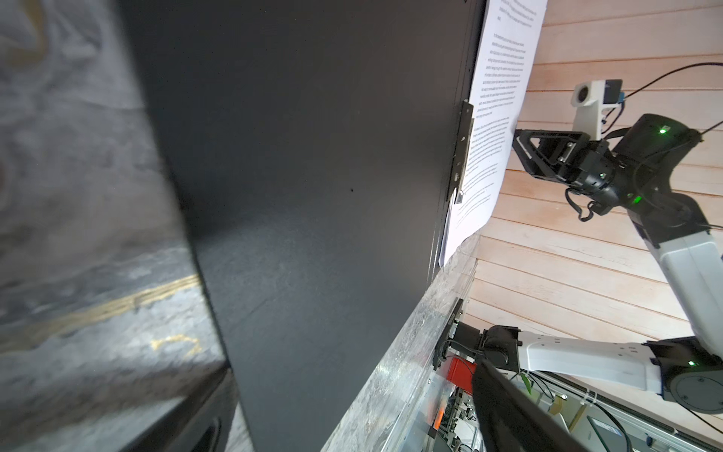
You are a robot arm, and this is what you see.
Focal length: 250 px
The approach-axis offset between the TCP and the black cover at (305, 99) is 4cm.
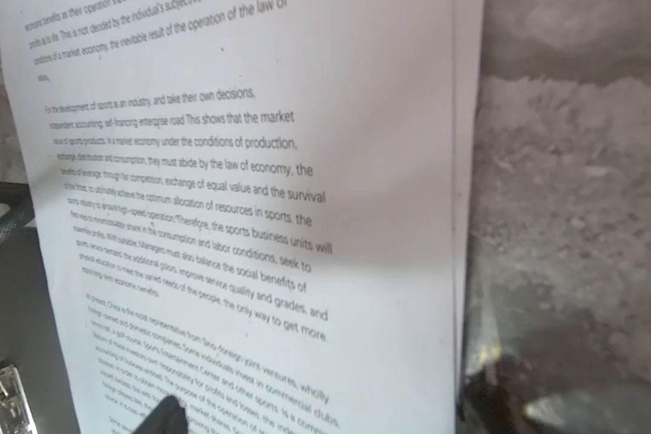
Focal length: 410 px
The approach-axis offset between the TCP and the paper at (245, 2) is 5cm.
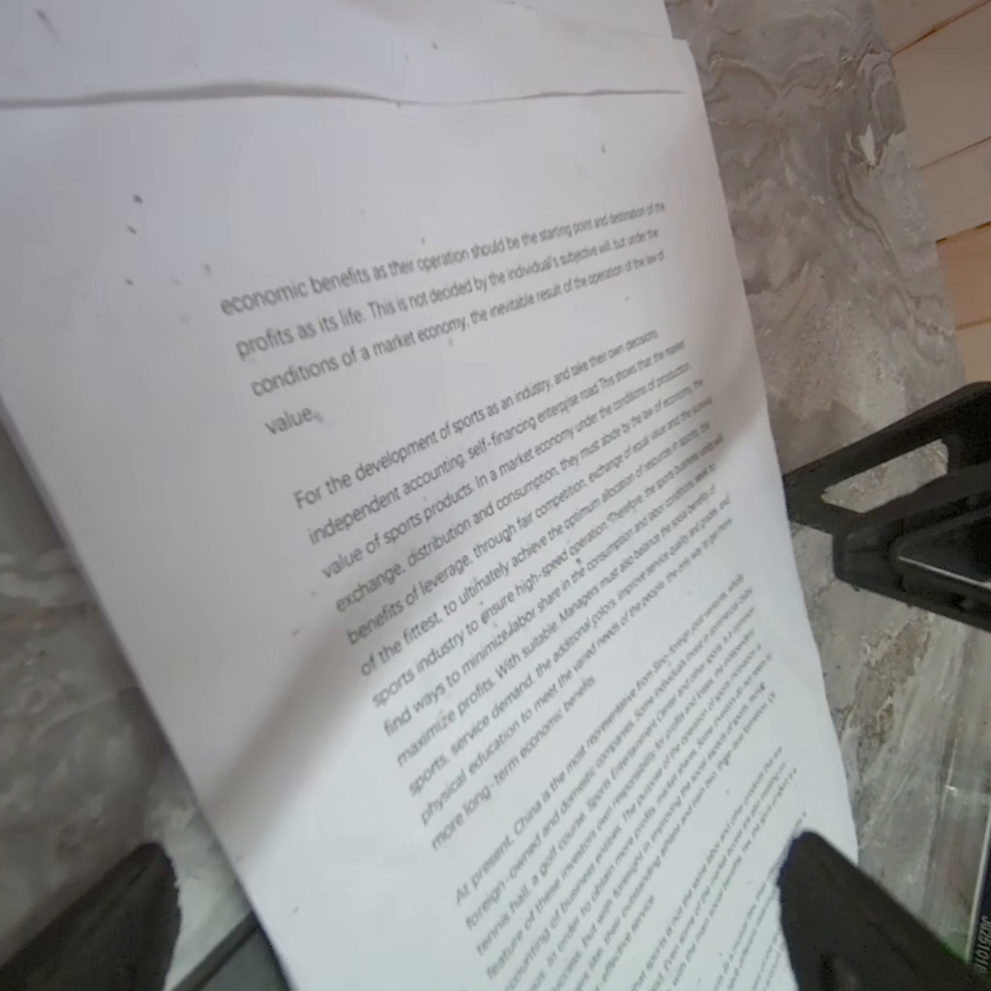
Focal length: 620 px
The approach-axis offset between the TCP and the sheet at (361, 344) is 6cm.
